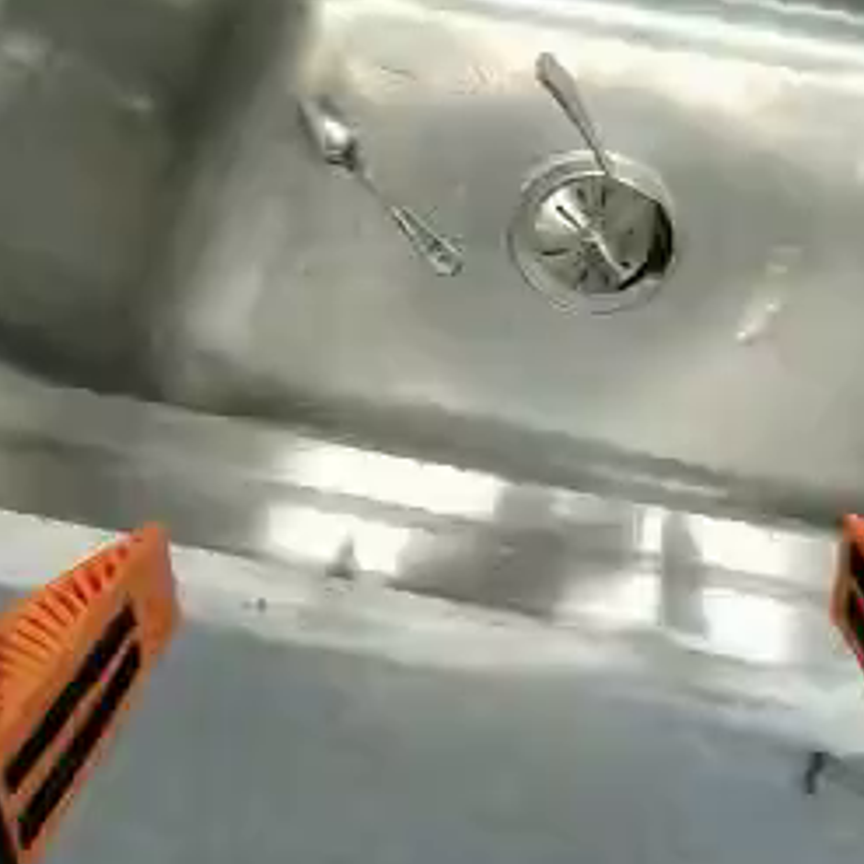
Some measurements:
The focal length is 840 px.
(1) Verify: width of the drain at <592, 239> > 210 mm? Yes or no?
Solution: no
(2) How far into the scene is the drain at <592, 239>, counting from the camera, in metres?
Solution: The drain at <592, 239> sits about 0.545 m away.
